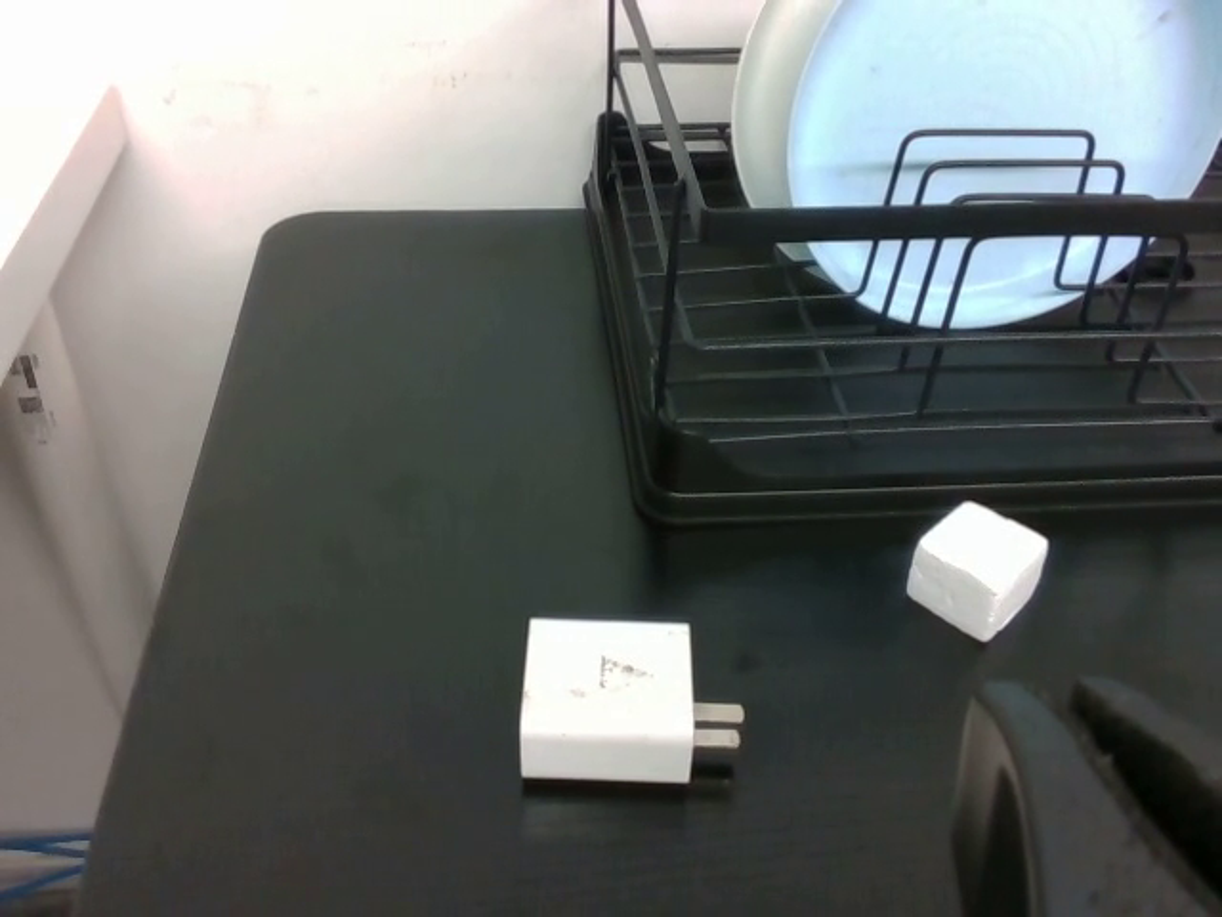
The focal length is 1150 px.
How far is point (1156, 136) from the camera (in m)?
0.54
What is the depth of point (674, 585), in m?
0.45
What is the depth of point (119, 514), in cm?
85.2
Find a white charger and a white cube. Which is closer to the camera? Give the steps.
White charger: at (611, 702), depth ≈ 36.3 cm
White cube: at (976, 568), depth ≈ 41.7 cm
Comparison: 36.3 < 41.7
Answer: white charger
